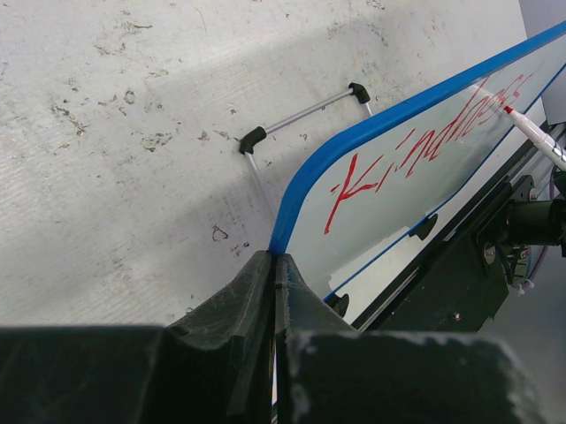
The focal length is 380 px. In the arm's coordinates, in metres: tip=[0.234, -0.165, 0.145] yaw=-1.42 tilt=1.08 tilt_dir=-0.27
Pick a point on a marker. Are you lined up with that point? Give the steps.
Marker: pixel (544, 141)
Going straight down, the gripper lands at: (159, 249)
Offset right in the image ≈ 0.202 m
Offset up in the image ≈ 0.073 m
Image right, in the arm's axes = (cos(yaw), sin(yaw)) = (cos(-1.42), sin(-1.42)) = (0.150, -0.989)
Image up, in the arm's axes = (-sin(yaw), cos(yaw)) = (0.989, 0.150)
Move = offset right × image right + offset up × image up = 0.202 × (0.150, -0.989) + 0.073 × (0.989, 0.150) = (0.102, -0.189) m
New position = tip + move = (0.234, -0.165) + (0.102, -0.189) = (0.336, -0.354) m
Length of the move = √(0.102² + (-0.189)²) = 0.215 m
Lined up (within 0.02 m)? 0.215 ≥ 0.02, so no
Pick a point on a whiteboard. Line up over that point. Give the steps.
Whiteboard: pixel (377, 180)
Going straight down, the gripper lands at: (159, 249)
Offset right in the image ≈ 0.044 m
Offset up in the image ≈ 0.034 m
Image right, in the arm's axes = (cos(yaw), sin(yaw)) = (cos(-1.42), sin(-1.42)) = (0.150, -0.989)
Image up, in the arm's axes = (-sin(yaw), cos(yaw)) = (0.989, 0.150)
Move = offset right × image right + offset up × image up = 0.044 × (0.150, -0.989) + 0.034 × (0.989, 0.150) = (0.040, -0.038) m
New position = tip + move = (0.234, -0.165) + (0.040, -0.038) = (0.274, -0.203) m
Length of the move = √(0.040² + (-0.038)²) = 0.055 m
Already lined up (within 0.02 m)? 0.055 ≥ 0.02, so no
